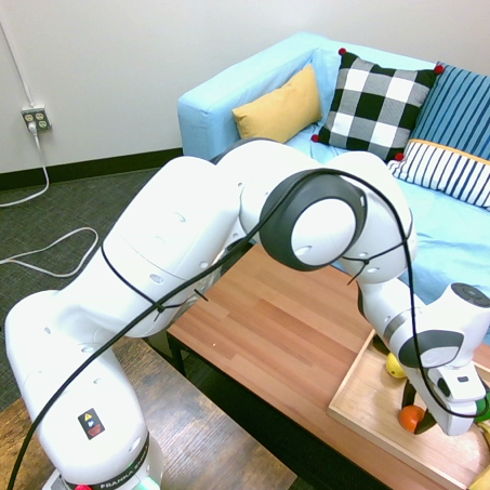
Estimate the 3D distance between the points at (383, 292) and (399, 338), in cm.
8.8
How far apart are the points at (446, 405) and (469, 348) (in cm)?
11.8
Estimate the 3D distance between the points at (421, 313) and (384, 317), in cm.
5.8
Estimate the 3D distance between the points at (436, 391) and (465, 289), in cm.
21.2
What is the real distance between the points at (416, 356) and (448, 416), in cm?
17.1
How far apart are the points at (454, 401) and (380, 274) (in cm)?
34.1
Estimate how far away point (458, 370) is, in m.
0.739
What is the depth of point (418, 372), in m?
0.837
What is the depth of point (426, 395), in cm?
81.1
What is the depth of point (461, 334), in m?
0.675
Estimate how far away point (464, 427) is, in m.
0.738
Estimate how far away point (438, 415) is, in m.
0.776
